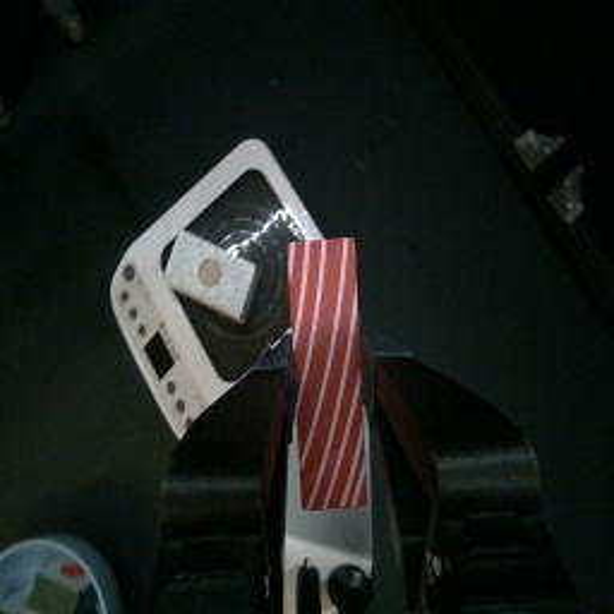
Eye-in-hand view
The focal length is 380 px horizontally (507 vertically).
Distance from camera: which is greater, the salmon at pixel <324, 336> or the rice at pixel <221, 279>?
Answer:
The rice.
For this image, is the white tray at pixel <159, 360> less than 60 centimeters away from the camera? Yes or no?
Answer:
Yes.
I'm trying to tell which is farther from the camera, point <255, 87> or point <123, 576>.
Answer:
Point <255, 87>.
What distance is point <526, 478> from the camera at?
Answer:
7.1 centimeters.
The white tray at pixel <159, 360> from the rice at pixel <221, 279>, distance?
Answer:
7.8 centimeters.
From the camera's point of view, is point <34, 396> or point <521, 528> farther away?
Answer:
Point <34, 396>.
